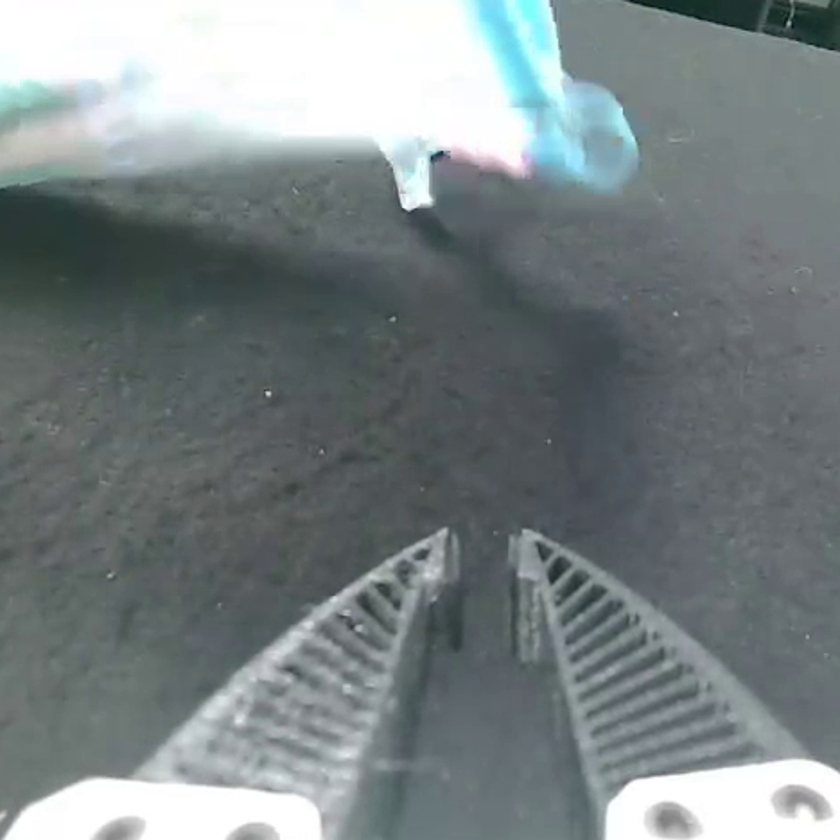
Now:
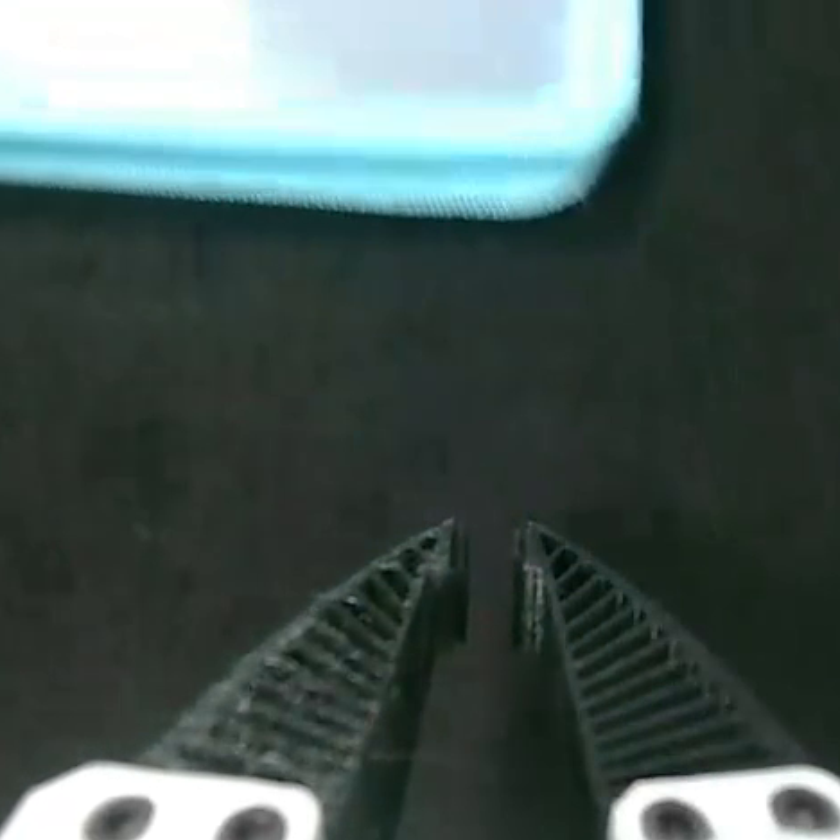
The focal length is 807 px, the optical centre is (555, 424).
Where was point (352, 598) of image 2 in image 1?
on the gripper
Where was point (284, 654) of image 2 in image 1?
on the gripper
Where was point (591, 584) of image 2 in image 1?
on the gripper
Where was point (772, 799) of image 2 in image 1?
on the gripper
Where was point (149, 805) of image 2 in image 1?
on the gripper
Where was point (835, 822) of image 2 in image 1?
on the gripper
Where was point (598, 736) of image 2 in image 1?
on the gripper
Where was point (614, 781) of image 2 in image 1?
on the gripper
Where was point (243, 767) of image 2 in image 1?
on the gripper
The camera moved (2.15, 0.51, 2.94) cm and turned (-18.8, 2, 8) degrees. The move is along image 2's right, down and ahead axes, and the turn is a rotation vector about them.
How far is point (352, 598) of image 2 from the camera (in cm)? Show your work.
In image 1: it moves with the camera, so can't triangulate
Depth by eye ≈ 10.8 cm
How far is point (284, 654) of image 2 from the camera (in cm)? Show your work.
In image 1: it moves with the camera, so can't triangulate
Depth by eye ≈ 9.7 cm
